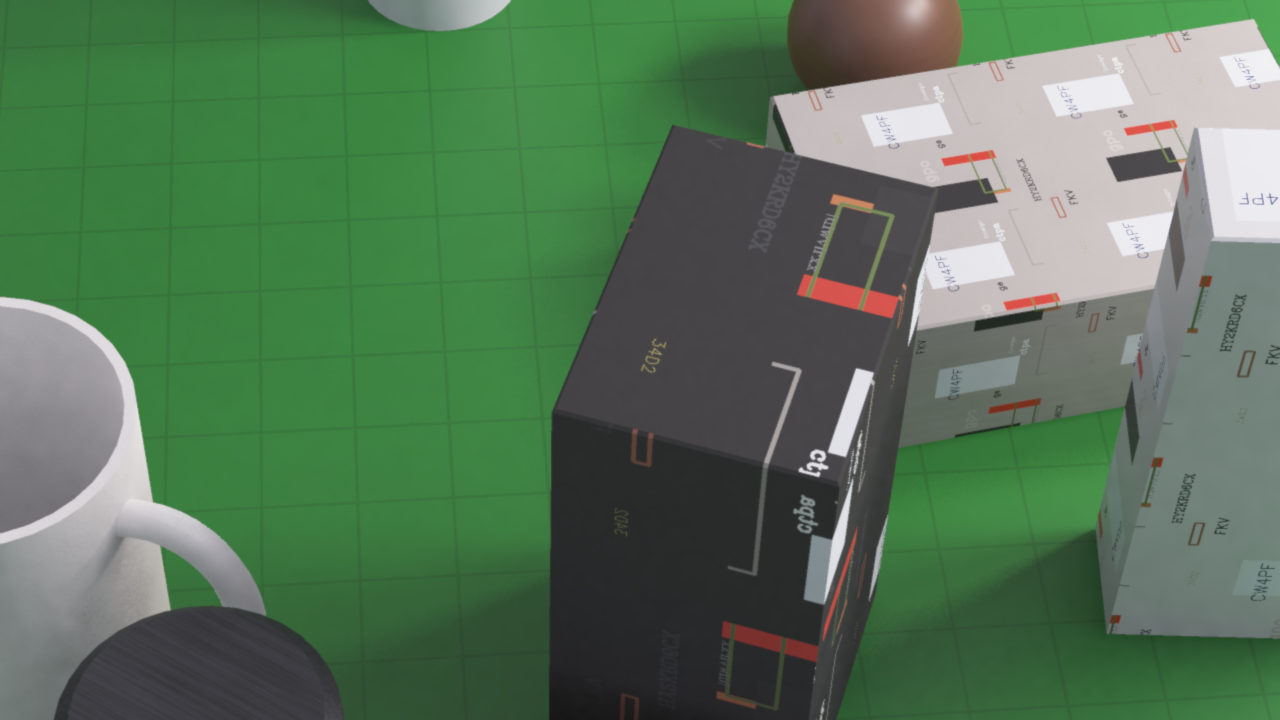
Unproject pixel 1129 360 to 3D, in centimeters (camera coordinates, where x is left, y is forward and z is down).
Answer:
(-14.5, 87.4, 0.0)

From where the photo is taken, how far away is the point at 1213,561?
0.81 m

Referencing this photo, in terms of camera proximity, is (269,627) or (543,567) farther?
(543,567)

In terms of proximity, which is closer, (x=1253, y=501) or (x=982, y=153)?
(x=1253, y=501)

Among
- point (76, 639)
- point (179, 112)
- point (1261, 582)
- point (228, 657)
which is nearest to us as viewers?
point (228, 657)

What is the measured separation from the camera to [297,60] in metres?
0.98

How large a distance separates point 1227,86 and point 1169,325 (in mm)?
168

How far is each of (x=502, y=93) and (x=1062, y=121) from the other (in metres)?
0.19

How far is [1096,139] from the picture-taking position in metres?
0.89

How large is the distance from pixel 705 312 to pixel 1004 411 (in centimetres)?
21.6

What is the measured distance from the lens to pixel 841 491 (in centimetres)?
66.2

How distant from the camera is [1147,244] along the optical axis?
86.0cm

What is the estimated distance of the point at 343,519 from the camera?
85.7 cm

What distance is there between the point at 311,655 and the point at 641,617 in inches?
3.29

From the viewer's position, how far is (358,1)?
99.6 centimetres

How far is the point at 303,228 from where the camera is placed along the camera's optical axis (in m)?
0.93

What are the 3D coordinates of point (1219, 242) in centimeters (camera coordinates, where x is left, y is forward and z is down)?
(-13.9, 71.0, -2.8)
